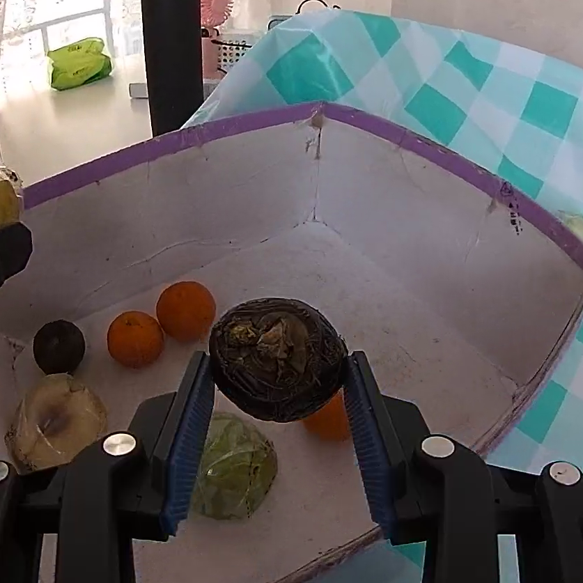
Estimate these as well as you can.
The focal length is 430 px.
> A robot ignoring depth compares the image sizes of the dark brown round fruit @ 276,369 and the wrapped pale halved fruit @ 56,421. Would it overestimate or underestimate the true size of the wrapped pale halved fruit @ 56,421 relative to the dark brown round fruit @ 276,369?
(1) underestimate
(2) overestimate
(1)
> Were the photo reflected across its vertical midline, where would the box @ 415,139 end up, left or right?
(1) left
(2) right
(1)
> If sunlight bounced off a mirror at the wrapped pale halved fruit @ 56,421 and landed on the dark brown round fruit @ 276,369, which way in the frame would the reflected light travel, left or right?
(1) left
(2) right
(2)
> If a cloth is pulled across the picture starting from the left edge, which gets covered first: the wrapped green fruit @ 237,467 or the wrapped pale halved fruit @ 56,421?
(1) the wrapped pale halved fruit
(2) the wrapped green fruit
(1)
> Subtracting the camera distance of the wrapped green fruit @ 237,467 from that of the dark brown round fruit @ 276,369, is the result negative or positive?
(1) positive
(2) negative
(2)
